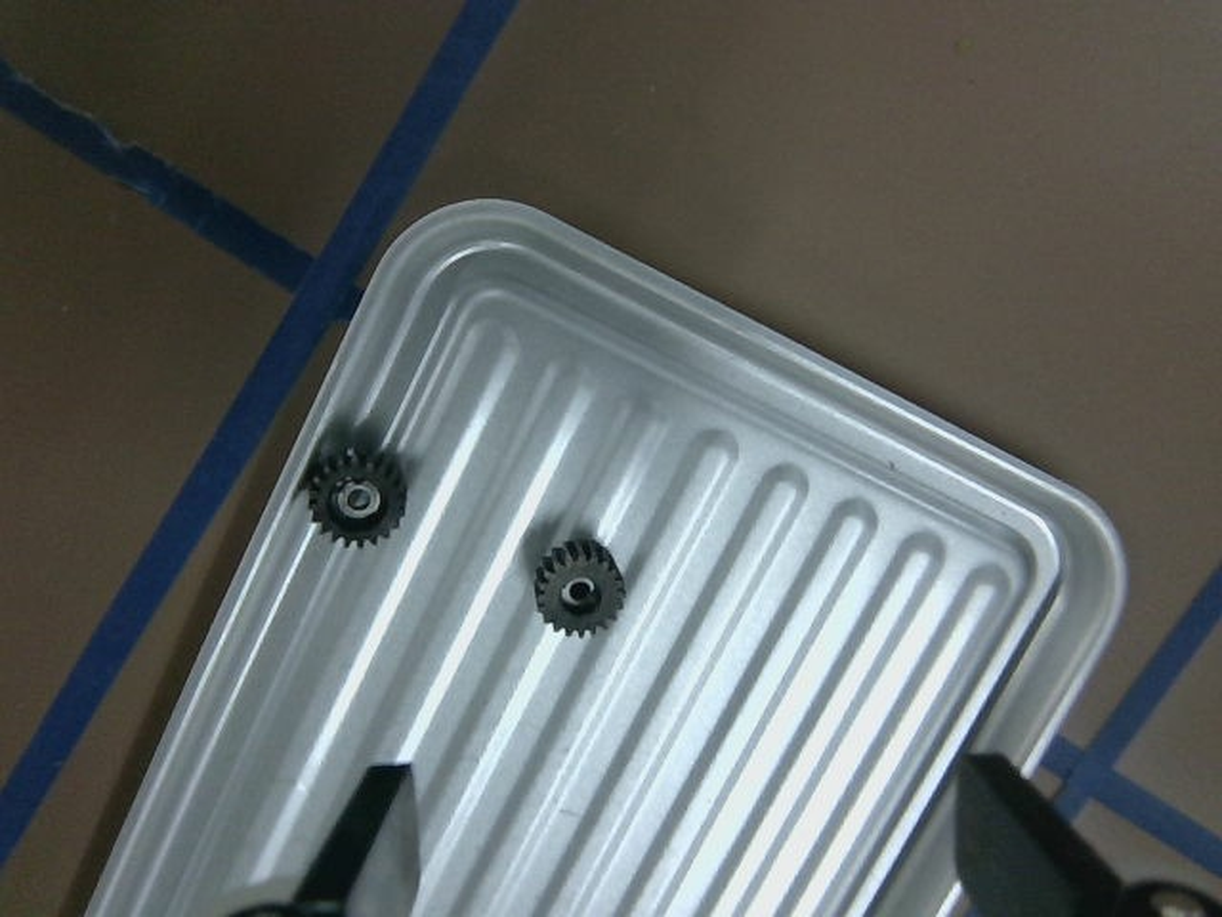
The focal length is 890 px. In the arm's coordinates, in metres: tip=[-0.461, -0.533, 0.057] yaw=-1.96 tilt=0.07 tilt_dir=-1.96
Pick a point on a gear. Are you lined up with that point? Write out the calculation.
Gear: pixel (579, 583)
Spot straight below the gripper: (643, 660)
Gap right in the image ≈ -0.017 m
Gap up in the image ≈ 0.022 m
Image right, in the arm's axes = (cos(yaw), sin(yaw)) = (cos(-1.96), sin(-1.96)) = (-0.379, -0.925)
Image up, in the arm's axes = (-sin(yaw), cos(yaw)) = (0.925, -0.379)
Move = gap right × image right + gap up × image up = -0.017 × (-0.379, -0.925) + 0.022 × (0.925, -0.379) = (0.027, 0.007) m
Target = tip + move = (-0.461, -0.533) + (0.027, 0.007) = (-0.434, -0.526) m
Length of the move = √(0.027² + 0.007²) = 0.028 m
Lined up (within 0.02 m)? 0.028 ≥ 0.02, so no
